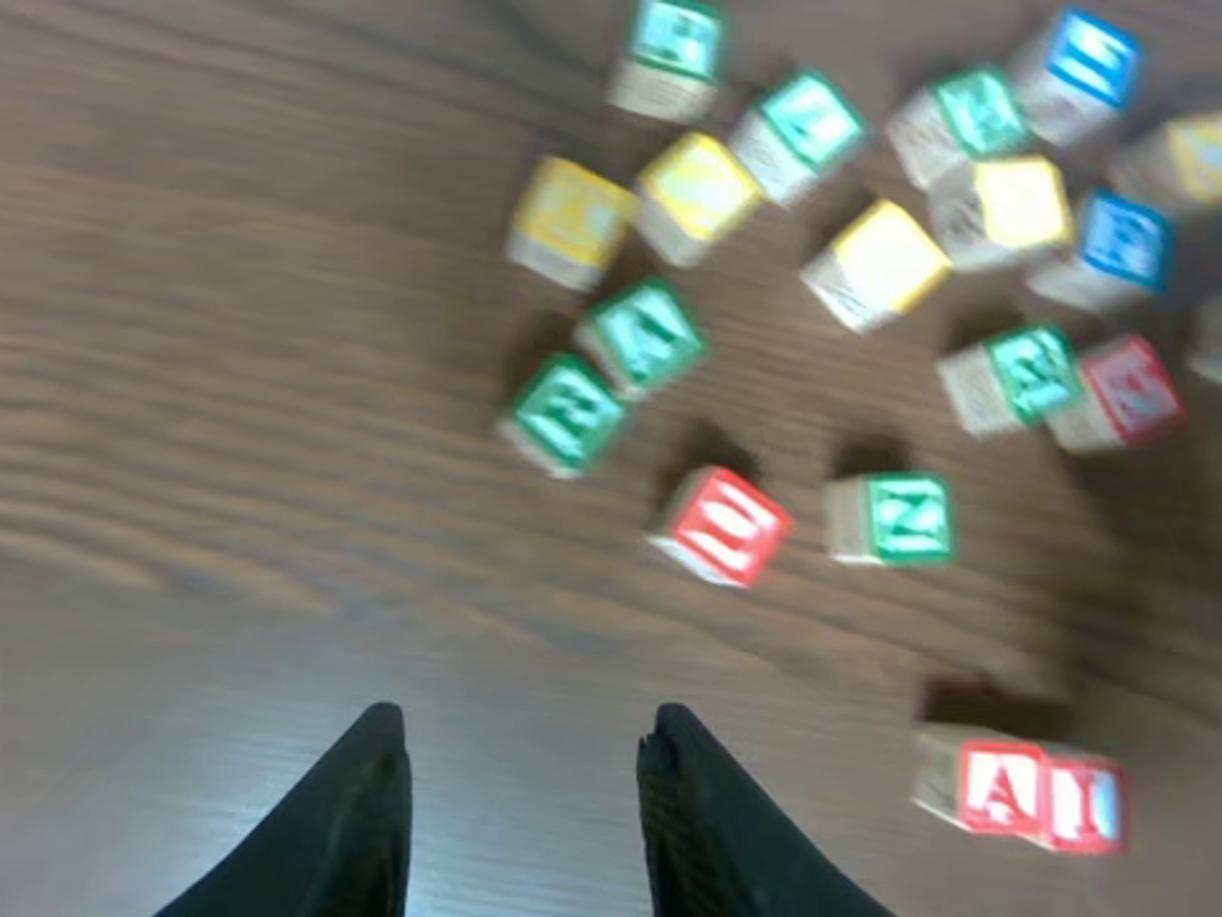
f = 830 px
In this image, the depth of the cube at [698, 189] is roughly 28.8 cm.
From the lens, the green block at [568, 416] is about 27.7 cm away.
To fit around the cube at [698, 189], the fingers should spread 4.1 cm.
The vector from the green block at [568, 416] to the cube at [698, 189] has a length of 9.3 cm.
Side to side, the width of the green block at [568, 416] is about 3.3 cm.
